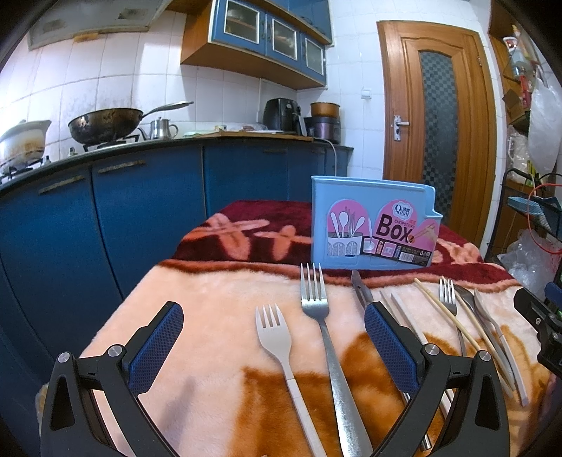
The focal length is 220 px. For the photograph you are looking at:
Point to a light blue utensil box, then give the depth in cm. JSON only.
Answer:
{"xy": [372, 225], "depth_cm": 24.2}

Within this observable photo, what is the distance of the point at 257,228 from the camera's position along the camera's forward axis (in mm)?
383

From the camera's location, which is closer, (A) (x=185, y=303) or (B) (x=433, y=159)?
(A) (x=185, y=303)

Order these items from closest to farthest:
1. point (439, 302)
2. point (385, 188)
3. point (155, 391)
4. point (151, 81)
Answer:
1. point (155, 391)
2. point (439, 302)
3. point (385, 188)
4. point (151, 81)

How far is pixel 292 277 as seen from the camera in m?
0.244

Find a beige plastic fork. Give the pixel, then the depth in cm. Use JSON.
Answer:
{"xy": [276, 338], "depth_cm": 16.4}

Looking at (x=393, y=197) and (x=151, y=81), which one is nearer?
(x=393, y=197)

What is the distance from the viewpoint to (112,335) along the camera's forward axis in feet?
0.480

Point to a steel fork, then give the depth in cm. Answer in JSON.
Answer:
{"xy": [316, 302], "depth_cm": 20.0}

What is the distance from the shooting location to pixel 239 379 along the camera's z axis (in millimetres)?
127

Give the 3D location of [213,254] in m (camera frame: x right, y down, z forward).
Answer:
(-0.089, 0.020, 0.299)

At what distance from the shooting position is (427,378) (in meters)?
0.047

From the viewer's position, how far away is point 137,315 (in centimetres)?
17.5

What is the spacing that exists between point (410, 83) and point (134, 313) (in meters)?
1.723

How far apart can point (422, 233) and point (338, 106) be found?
4.864 ft

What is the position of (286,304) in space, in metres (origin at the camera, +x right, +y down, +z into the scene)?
(0.009, 0.061, 0.201)

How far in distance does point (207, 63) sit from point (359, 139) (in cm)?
119.2

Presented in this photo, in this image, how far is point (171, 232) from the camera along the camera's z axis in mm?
659

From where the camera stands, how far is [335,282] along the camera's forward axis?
0.234 m

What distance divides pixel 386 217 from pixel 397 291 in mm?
89
